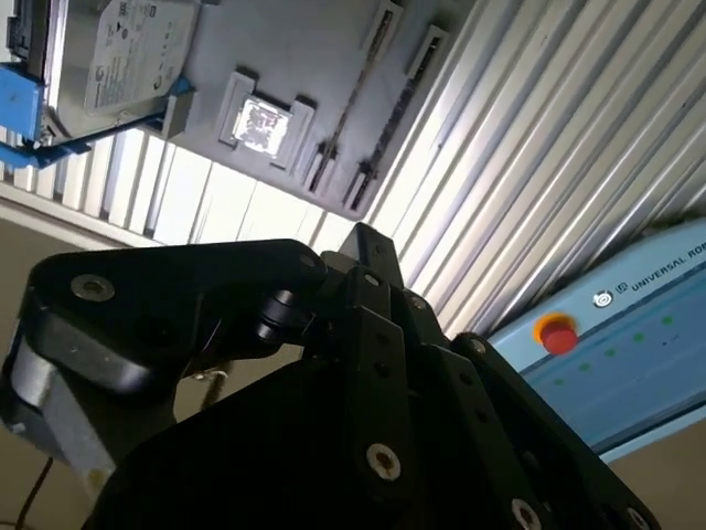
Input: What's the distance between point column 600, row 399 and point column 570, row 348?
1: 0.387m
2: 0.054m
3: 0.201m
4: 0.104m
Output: 4
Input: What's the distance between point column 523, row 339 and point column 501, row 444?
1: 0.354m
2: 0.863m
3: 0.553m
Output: 1
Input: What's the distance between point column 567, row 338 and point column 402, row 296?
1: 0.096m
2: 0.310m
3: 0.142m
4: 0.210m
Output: 2
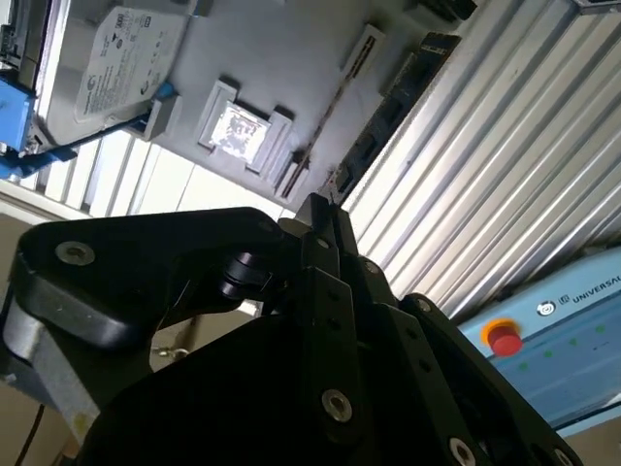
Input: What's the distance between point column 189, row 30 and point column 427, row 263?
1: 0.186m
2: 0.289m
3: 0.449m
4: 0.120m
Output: 2
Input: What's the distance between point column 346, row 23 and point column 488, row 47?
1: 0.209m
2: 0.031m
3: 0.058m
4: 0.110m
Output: 4
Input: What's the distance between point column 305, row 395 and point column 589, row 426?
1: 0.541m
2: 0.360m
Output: 1
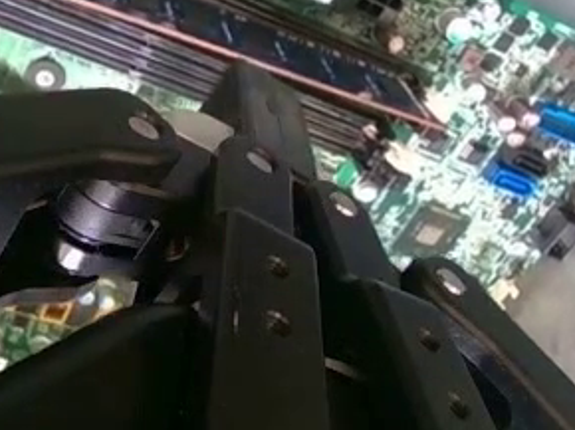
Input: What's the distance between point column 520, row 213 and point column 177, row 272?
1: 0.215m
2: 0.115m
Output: 1
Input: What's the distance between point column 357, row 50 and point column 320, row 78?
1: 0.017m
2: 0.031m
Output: 2
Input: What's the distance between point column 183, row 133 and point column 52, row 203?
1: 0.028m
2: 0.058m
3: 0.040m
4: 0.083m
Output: 1
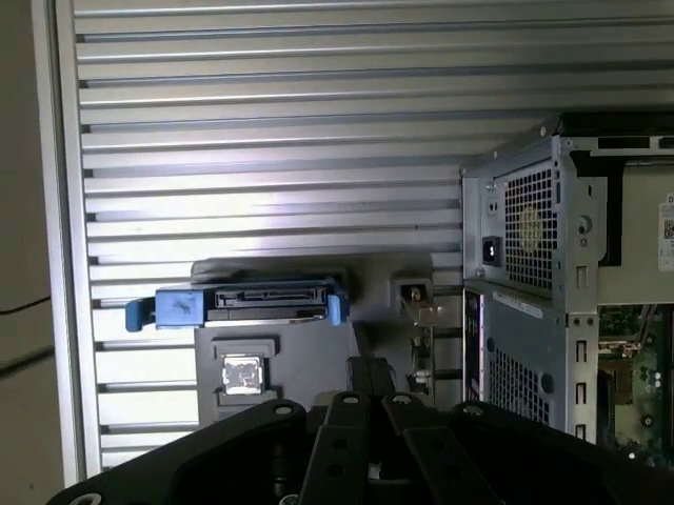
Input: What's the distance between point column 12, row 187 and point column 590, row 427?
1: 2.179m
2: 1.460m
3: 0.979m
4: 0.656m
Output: 2
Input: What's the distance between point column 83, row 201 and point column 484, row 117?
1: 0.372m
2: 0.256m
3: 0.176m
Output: 1
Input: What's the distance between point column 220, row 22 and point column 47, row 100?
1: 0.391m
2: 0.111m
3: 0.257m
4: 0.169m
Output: 4
